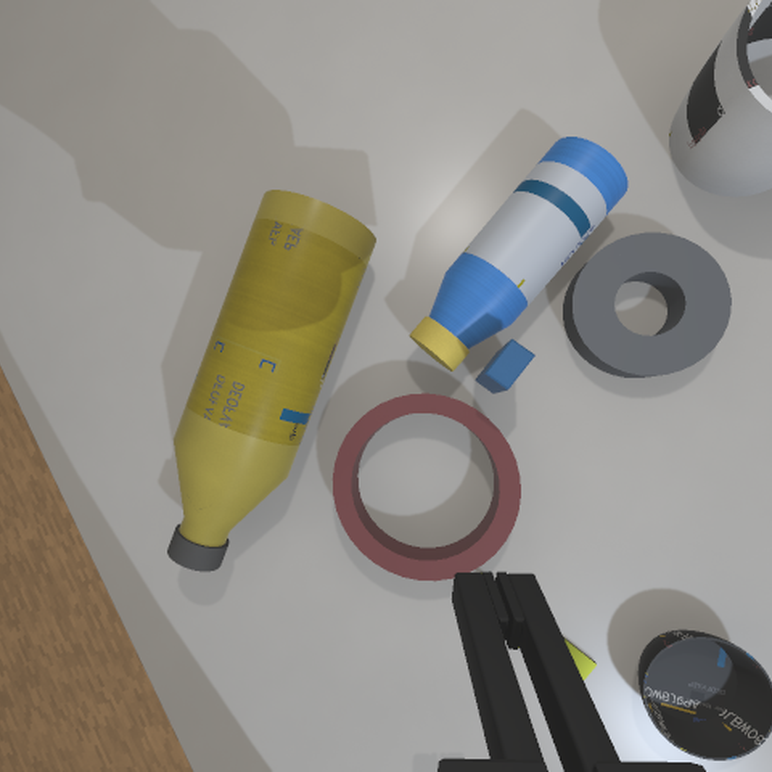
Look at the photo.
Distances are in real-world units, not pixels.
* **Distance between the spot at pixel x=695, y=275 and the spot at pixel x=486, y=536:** 16.4 centimetres
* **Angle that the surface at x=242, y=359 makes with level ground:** 1°
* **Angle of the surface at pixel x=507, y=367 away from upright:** 90°
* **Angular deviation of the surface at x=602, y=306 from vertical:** 90°
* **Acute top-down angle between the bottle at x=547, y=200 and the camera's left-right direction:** 49°
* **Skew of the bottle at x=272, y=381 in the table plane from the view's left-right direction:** 69°
